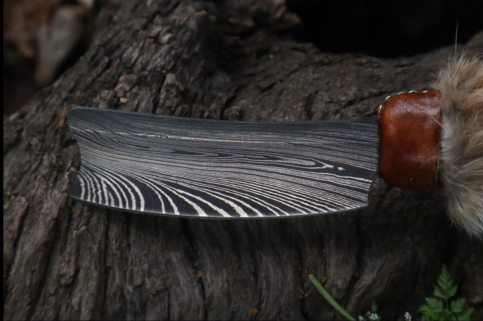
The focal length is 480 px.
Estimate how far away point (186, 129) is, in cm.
21.5
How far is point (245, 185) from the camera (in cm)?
20.9
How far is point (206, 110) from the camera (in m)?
0.249
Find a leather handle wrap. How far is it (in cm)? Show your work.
Pixel: (410, 139)
Endpoints: (406, 189), (413, 92)
Span in pixels = sqrt((413 - 406)^2 + (189 - 92)^2) = 97 px
Physical span: about 4.0 cm
Distance from the camera = focal length * physical span / span in pixels = 480 * 4.0 / 97 = 19.8 cm
